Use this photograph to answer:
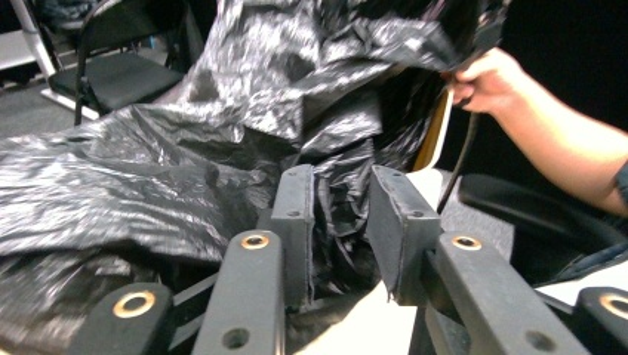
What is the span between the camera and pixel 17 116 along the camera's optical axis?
1734 millimetres

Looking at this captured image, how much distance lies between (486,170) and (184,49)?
1457 millimetres

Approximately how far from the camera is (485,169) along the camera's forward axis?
1395 mm

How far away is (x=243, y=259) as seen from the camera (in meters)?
0.07

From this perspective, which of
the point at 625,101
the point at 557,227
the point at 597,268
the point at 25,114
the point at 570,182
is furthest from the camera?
the point at 25,114

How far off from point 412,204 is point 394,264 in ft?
0.05

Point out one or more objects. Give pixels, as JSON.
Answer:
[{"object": "bag", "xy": [148, 170]}]

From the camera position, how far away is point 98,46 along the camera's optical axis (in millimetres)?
1055

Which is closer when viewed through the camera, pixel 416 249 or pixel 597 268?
pixel 416 249

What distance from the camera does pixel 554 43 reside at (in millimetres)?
988

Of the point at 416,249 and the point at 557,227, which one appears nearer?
the point at 416,249

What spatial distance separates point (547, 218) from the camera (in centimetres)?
49.8

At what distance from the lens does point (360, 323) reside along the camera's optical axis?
406 millimetres

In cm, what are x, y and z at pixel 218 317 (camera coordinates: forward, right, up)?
(5.1, -1.5, -2.2)

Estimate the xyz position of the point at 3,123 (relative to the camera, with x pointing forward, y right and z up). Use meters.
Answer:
(1.670, -1.622, 0.283)

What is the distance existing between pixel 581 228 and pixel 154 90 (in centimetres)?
135.3

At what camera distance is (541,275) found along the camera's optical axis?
548mm

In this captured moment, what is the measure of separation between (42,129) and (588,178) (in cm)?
218.9
